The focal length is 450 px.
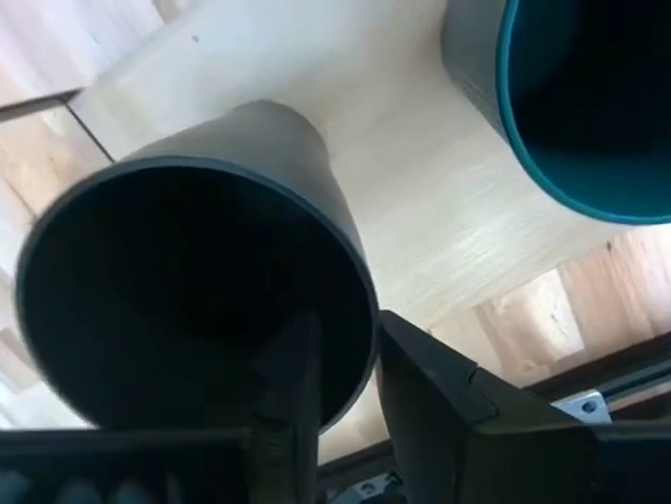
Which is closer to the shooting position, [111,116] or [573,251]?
[111,116]

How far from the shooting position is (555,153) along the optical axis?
0.462 ft

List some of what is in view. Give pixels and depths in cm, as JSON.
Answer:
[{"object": "dark brown-black cup", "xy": [197, 282], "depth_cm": 16.3}, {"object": "dark green cup", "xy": [624, 98], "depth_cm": 15.4}]

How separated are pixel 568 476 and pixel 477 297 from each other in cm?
21.2

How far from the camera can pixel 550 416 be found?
6.4cm

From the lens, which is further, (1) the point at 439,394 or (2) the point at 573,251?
(2) the point at 573,251

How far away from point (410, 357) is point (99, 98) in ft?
0.62

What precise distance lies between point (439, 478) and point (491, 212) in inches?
6.98

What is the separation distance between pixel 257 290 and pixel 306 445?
0.375 ft

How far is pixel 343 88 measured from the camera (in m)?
0.20

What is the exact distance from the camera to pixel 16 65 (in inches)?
9.05

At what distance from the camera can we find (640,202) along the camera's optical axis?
0.394 ft

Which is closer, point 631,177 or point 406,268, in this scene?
point 631,177

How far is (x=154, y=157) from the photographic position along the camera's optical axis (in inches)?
3.21

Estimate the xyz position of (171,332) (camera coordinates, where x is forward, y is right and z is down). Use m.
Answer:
(0.140, -0.051, 0.025)

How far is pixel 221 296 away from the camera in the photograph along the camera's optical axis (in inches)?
6.60

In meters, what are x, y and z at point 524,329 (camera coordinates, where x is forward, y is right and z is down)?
(0.315, 0.128, 0.053)

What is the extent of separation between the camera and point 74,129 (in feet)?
0.81
